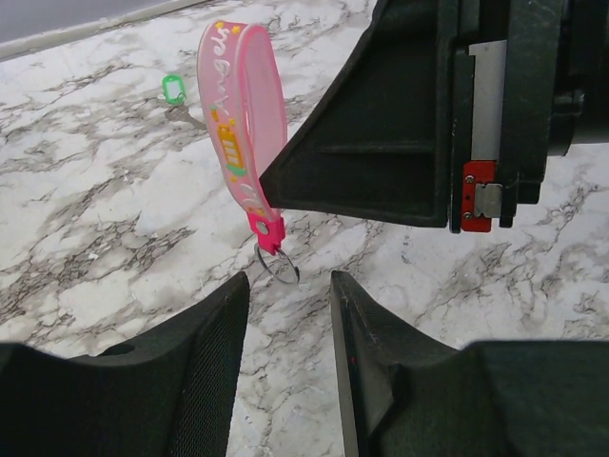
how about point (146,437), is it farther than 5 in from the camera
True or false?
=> False.
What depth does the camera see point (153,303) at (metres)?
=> 0.318 m.
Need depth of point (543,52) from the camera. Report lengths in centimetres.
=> 8.5 cm.
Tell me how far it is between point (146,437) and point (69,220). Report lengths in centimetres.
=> 35.7 cm.
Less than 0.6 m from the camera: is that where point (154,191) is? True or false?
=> True.
